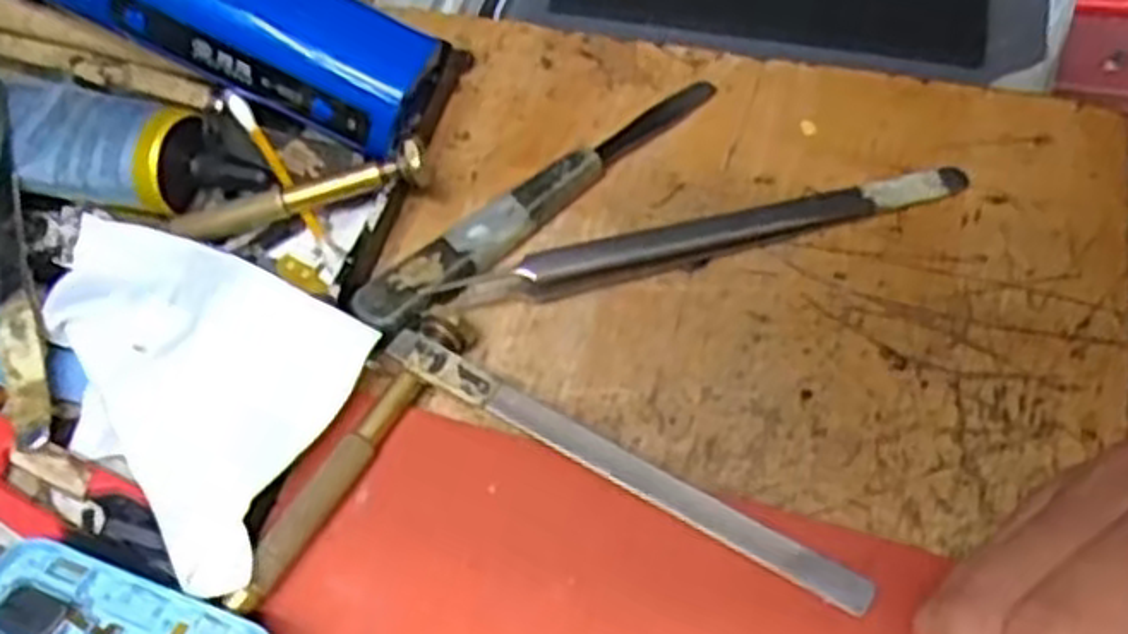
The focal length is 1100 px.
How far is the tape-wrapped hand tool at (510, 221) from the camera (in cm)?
31.6
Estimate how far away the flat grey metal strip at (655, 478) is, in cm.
26.5
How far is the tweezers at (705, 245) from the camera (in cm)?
30.5
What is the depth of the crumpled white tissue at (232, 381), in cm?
26.9
